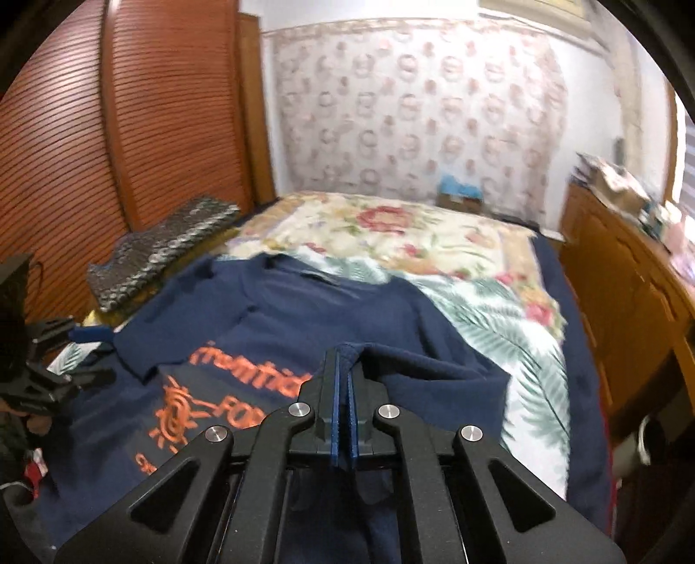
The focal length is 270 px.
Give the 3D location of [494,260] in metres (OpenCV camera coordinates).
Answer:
(0.586, -0.103, 0.893)

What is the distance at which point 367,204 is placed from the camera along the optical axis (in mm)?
1348

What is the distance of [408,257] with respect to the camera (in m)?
0.93

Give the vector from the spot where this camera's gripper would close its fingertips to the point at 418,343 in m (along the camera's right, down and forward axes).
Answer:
(0.078, 0.019, 0.129)

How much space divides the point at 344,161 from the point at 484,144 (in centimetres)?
109.8

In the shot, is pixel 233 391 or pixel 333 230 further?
pixel 333 230

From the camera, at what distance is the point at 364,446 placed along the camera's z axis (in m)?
0.06

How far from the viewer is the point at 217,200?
1.477 ft

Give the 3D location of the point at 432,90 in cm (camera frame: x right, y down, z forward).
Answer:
(65.0, -138.3, 141.4)

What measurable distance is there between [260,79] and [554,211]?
2541mm

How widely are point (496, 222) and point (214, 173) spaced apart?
1403mm

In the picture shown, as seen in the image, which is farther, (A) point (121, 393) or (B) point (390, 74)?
(B) point (390, 74)

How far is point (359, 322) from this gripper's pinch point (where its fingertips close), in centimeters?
16.3

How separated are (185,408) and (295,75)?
2341 mm

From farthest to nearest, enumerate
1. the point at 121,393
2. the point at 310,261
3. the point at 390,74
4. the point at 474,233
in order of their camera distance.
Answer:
the point at 390,74 > the point at 474,233 > the point at 310,261 > the point at 121,393

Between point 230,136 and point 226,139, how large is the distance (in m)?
0.03

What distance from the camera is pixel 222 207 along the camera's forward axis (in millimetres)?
437

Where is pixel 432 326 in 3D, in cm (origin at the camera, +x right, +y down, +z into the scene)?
(9.6, 4.1, 26.6)

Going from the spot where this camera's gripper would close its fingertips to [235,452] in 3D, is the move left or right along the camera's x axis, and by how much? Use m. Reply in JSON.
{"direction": "left", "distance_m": 0.030}

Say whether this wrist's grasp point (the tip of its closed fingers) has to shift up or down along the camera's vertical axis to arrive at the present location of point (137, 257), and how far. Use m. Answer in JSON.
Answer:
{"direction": "up", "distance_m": 0.086}

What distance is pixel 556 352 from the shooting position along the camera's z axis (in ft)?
0.76

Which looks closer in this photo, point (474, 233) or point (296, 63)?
point (474, 233)

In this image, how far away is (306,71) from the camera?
159.6cm

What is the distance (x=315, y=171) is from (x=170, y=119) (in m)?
1.49

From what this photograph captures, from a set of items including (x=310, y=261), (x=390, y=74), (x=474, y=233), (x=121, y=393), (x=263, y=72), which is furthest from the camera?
(x=263, y=72)

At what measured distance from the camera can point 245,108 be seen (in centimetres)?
109.3

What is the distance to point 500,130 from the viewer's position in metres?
1.37
